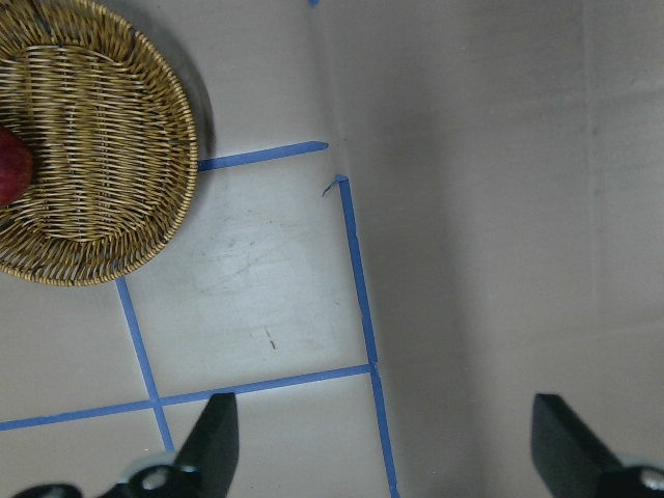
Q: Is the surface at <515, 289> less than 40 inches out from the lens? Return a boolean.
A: True
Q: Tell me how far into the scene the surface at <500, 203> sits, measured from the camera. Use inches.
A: Depth: 18.3 inches.
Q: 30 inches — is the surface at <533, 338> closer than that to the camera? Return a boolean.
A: True
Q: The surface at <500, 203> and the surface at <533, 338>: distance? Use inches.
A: Around 5.8 inches, point to point.
